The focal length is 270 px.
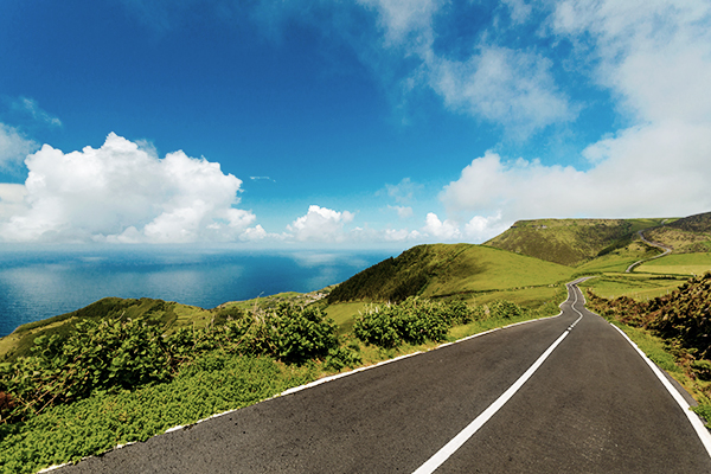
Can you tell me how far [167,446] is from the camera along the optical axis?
4277 mm

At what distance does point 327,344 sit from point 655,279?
308ft

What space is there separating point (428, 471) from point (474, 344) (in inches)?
333

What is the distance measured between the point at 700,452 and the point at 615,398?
202 centimetres

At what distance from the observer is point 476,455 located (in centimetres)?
449

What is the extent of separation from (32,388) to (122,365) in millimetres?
1336

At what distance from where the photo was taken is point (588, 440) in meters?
5.15

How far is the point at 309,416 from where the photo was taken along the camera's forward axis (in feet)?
17.5

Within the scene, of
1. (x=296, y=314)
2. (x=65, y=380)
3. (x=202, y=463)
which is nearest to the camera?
(x=202, y=463)

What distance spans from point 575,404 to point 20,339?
12042 centimetres

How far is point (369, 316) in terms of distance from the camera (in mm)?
10391

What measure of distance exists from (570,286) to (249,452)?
86955 mm

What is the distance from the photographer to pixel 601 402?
683cm

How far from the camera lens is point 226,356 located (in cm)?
767

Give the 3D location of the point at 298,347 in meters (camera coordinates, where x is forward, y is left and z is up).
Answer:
(7.85, 1.70, -3.27)

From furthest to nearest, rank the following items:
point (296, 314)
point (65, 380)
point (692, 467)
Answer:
point (296, 314), point (65, 380), point (692, 467)

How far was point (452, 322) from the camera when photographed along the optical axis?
619 inches

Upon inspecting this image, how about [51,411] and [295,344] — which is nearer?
[51,411]

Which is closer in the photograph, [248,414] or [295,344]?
[248,414]

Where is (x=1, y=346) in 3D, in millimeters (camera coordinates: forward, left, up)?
(69125, 92010, -28512)

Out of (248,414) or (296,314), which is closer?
(248,414)

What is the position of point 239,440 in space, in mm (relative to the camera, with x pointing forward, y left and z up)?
(4500, 1956, -3441)

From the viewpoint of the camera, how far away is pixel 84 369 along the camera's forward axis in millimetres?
5758
